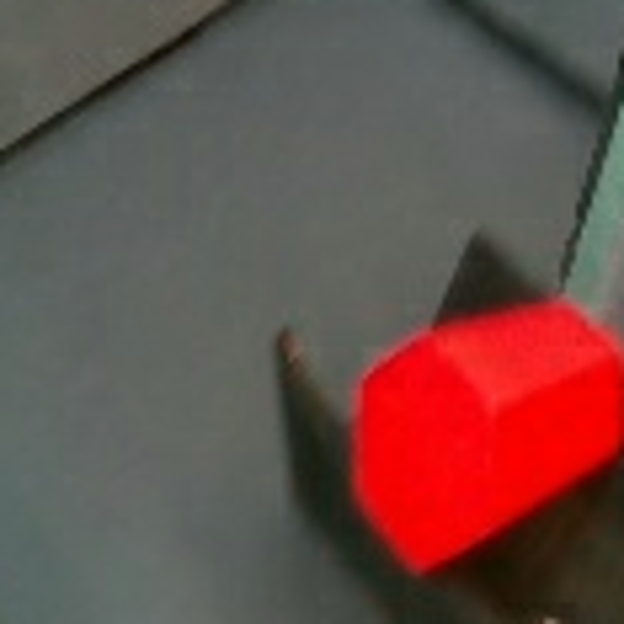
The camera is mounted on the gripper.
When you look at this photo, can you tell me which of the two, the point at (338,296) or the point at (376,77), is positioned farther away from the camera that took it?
the point at (376,77)
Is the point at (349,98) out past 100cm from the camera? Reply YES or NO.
NO
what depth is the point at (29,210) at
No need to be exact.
41cm
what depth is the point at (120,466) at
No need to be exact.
34cm
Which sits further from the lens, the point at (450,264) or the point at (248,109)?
the point at (248,109)
